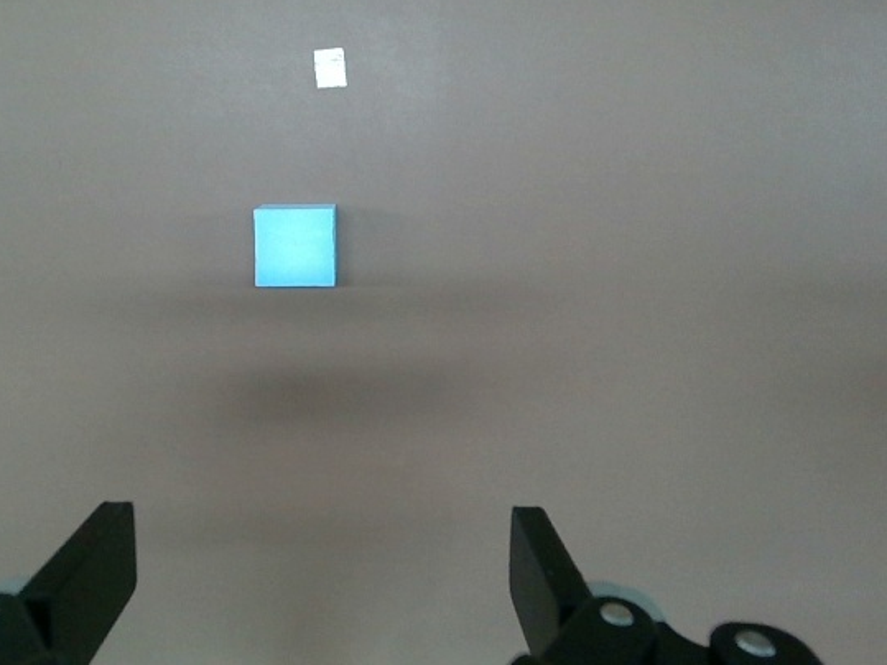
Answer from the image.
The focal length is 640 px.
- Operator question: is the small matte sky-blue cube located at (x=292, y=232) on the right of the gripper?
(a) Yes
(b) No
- b
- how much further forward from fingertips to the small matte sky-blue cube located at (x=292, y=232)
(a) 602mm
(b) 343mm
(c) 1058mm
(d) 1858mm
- b
